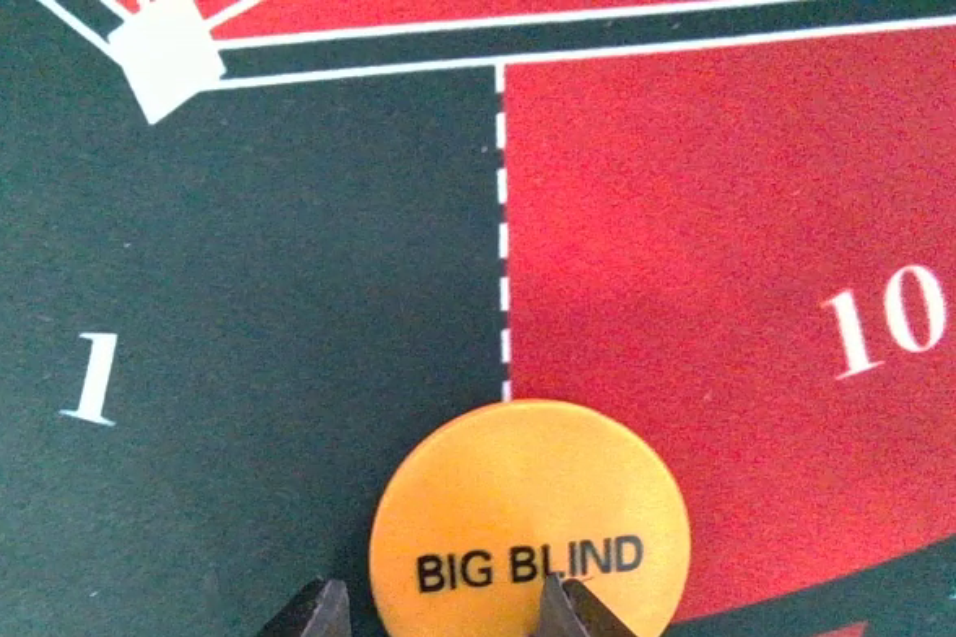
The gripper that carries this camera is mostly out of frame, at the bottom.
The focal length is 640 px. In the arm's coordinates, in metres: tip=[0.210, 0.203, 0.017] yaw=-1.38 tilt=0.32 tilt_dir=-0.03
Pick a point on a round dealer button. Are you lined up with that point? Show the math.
Round dealer button: pixel (527, 491)
Spot straight below the gripper: (443, 618)
Offset right in the image ≈ 0.012 m
Offset up in the image ≈ 0.020 m
Image right, in the arm's axes = (cos(yaw), sin(yaw)) = (cos(-1.38), sin(-1.38)) = (0.190, -0.982)
Image up, in the arm's axes = (-sin(yaw), cos(yaw)) = (0.982, 0.190)
Move = offset right * image right + offset up * image up = 0.012 * (0.190, -0.982) + 0.020 * (0.982, 0.190) = (0.022, -0.008) m
Target = tip + move = (0.210, 0.203) + (0.022, -0.008) = (0.232, 0.195) m
Distance to move = sqrt(0.022^2 + (-0.008)^2) = 0.023 m
Lined up (within 0.02 m)? 0.023 >= 0.02, so no
